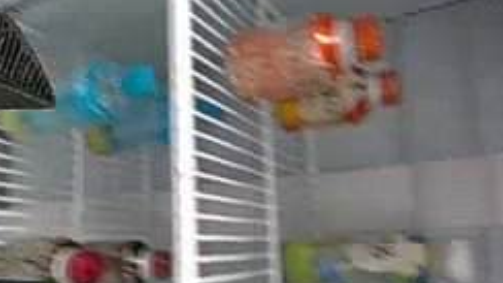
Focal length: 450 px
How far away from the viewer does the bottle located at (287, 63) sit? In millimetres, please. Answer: 380 millimetres
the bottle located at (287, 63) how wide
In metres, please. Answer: 0.06 metres
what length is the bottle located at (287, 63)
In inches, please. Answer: 5 inches
